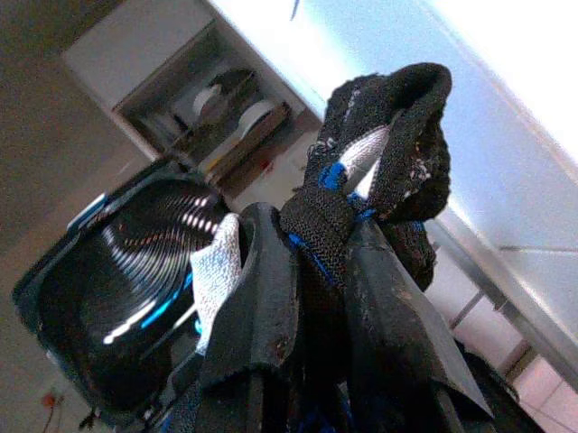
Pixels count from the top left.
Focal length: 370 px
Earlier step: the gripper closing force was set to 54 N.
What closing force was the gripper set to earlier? 54 N.
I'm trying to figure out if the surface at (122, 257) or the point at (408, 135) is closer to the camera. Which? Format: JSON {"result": "point at (408, 135)"}
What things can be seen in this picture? A dark gripper holding a bunched black fabric item with blue and white parts, a shiny black container, a pale surface, and an open shelf with items on it.
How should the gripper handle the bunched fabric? Grip it firmly and lift slowly, without snagging it.
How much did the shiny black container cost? Can't tell from the photo.
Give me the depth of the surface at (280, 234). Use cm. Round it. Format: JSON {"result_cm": 9}
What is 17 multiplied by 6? 17 multiplied by 6 is 102.
